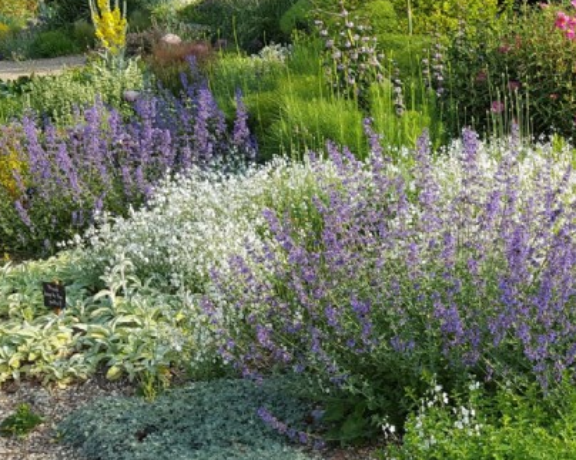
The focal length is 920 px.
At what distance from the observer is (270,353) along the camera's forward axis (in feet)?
12.5

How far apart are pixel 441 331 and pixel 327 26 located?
6.18 m

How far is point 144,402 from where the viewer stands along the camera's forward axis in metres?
3.77

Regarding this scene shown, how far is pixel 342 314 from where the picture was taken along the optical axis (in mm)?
3238

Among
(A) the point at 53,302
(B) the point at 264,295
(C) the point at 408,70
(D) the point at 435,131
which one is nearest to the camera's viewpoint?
(B) the point at 264,295

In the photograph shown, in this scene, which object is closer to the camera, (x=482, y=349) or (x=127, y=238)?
(x=482, y=349)

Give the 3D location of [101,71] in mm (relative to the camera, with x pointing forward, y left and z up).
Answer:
(8744, 1786, 1521)

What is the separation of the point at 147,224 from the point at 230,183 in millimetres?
542

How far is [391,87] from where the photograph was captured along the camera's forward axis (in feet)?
21.2

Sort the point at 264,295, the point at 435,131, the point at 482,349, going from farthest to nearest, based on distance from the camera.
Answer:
1. the point at 435,131
2. the point at 264,295
3. the point at 482,349

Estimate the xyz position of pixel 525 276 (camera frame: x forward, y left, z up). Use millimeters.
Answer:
(3096, -800, -156)

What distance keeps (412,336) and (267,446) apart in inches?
24.8

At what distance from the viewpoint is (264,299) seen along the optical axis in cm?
356

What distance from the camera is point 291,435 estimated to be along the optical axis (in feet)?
10.8

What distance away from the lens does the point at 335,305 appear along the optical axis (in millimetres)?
3305

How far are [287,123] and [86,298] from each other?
6.54 feet

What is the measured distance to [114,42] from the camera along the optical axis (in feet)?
29.0

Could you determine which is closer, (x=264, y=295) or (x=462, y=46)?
(x=264, y=295)

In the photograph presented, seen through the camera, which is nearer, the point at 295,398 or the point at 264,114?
the point at 295,398

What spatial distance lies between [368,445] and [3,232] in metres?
3.52

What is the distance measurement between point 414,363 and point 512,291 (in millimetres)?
392

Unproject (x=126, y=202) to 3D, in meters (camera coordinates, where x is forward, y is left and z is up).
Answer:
(5.99, 1.05, 0.18)

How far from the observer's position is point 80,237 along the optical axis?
17.3ft
